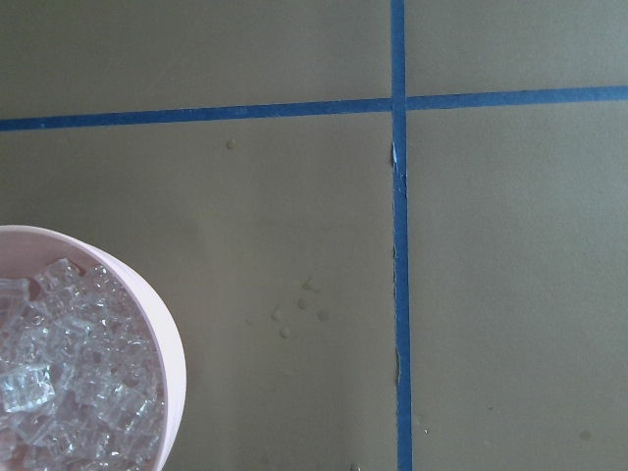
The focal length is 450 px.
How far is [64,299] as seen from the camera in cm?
31.9

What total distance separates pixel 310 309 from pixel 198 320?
3.45 inches

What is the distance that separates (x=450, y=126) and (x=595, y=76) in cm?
10.7

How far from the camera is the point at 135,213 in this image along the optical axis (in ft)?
1.184

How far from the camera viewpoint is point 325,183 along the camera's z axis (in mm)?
344

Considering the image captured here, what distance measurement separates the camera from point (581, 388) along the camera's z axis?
31.7 cm

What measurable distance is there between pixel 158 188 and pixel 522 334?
29.4 cm

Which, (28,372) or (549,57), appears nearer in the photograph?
(28,372)

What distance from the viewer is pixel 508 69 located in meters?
0.332

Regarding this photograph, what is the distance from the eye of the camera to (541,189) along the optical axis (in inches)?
12.83

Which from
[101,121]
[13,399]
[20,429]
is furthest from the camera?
[101,121]

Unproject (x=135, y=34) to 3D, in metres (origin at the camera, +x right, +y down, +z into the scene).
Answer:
(-0.146, -0.162, 0.369)

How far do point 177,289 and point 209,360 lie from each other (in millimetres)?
60

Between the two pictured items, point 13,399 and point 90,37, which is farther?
point 90,37

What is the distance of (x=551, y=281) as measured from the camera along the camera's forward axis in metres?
0.322

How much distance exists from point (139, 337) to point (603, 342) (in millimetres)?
323

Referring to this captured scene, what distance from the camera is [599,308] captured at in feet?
1.043

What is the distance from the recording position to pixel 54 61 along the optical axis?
1.233 ft

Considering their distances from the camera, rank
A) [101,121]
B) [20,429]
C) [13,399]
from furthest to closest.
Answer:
1. [101,121]
2. [20,429]
3. [13,399]

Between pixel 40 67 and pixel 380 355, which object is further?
pixel 40 67

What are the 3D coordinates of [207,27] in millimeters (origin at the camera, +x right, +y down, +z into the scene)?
(-86, -164, 361)

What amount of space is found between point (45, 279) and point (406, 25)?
12.78 inches

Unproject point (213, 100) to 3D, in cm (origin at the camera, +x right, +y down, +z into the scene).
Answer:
(-8.0, -10.5, 35.8)
